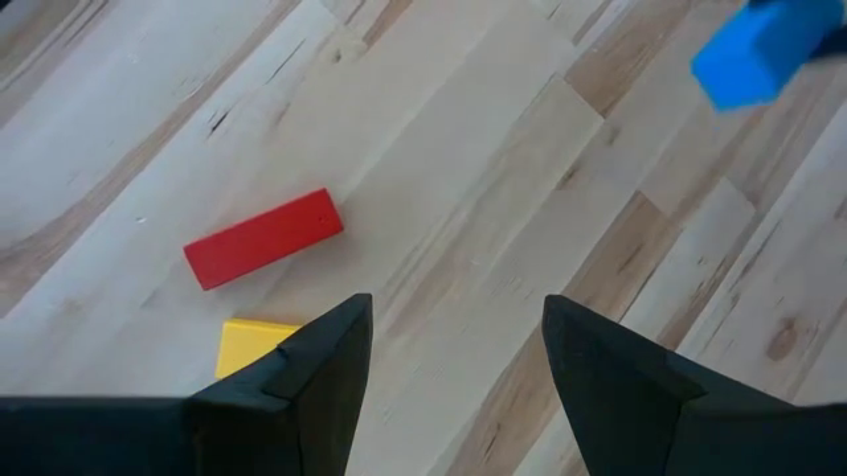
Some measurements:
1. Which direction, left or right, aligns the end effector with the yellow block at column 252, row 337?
Left
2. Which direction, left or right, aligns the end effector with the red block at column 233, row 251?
Left
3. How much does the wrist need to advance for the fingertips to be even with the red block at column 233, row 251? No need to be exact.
4 in
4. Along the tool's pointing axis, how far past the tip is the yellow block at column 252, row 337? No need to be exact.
3 in
